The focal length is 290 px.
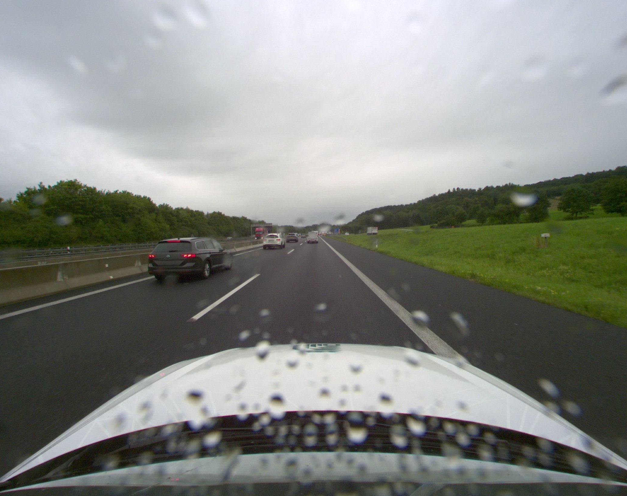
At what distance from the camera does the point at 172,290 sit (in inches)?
327

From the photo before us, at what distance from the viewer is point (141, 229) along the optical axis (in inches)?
2966

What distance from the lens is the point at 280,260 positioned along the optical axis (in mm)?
17186

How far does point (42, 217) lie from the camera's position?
172 feet

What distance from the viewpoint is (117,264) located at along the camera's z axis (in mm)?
10677

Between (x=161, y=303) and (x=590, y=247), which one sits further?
(x=590, y=247)

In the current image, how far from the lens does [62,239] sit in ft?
172

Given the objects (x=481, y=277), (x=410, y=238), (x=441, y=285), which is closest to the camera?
(x=441, y=285)

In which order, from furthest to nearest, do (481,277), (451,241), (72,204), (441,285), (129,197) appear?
(129,197) > (72,204) > (451,241) > (481,277) > (441,285)

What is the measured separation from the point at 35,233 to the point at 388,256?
58.1 metres

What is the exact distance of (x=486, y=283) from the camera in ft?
29.1

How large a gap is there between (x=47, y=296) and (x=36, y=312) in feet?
5.91

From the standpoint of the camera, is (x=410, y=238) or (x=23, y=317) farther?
(x=410, y=238)

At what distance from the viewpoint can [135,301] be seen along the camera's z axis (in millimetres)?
7087

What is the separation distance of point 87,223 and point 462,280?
74317 mm

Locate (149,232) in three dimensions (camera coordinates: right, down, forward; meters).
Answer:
(-42.08, -4.07, 74.75)

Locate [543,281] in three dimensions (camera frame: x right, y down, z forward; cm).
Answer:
(686, 98, 880)

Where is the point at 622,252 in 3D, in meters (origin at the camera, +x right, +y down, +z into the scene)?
(10.19, 0.13, 9.70)

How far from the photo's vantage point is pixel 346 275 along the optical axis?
428 inches

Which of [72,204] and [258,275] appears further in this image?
[72,204]

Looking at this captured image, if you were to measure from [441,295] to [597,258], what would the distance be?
23.7 ft

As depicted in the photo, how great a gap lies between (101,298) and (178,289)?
1799mm

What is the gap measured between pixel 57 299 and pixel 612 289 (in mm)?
14042
